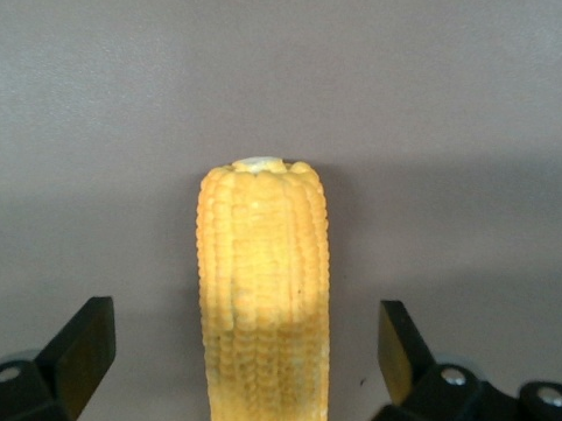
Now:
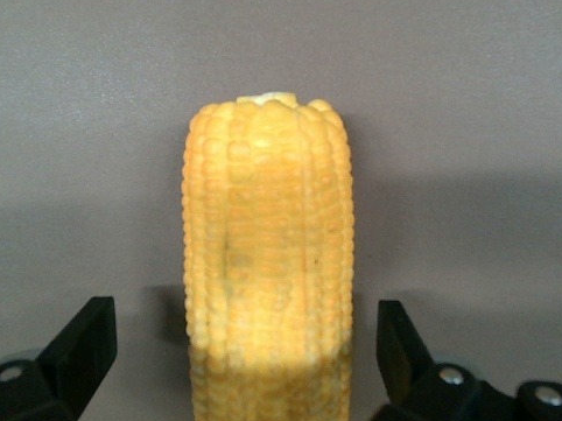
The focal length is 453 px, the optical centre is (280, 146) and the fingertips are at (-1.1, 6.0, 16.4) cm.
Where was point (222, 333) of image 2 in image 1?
[230, 345]
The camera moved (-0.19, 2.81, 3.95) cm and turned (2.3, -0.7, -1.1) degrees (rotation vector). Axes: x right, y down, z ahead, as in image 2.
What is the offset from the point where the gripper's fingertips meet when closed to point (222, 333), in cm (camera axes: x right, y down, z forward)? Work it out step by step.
Same point in image 1: (230, 345)
Lens distortion: small
Corrected for the turn = (230, 345) rotated by (-2.3, 0.7, 1.1) degrees = (231, 366)
Disparity in y = 366 - 333 = 33 px
Pixels from centre = 366 - 146 = 220 px
Depth = (focal length * move down - pixels from centre * move ahead) / disparity = (453 * 2.81 - 220 * 3.95) / 33 = (1272.93 - 869) / 33 = 403.93 / 33 = 12.2 cm
Right of the camera = (x - centre x) * depth / focal length = (222 - 280) * 12.2 / 453 = -1.6 cm
Down from the camera = (y - centre y) * depth / focal length = (333 - 146) * 12.2 / 453 = 5.0 cm
Offset = (right, down, depth) - fingertips = (-1.6, 5.0, 12.2) - (-1.1, 6.0, 16.4) = (-0.5, -1.0, -4.2) cm
Between the fingers? maybe
